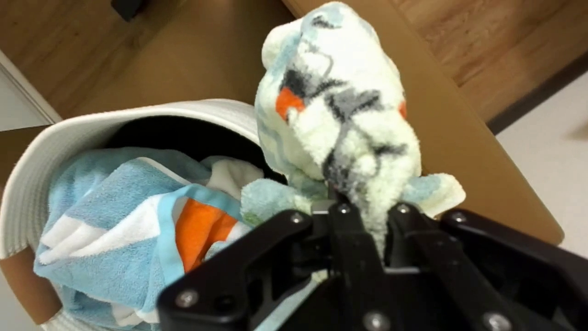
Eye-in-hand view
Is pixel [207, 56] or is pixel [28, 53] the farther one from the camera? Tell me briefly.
Pixel [28, 53], I'd say.
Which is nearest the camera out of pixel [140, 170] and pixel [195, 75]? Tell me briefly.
Pixel [140, 170] is nearer the lens.
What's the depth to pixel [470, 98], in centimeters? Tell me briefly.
Looks like 110.0 centimeters.
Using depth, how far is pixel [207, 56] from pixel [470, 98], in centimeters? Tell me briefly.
Somewhere around 85.4 centimeters.
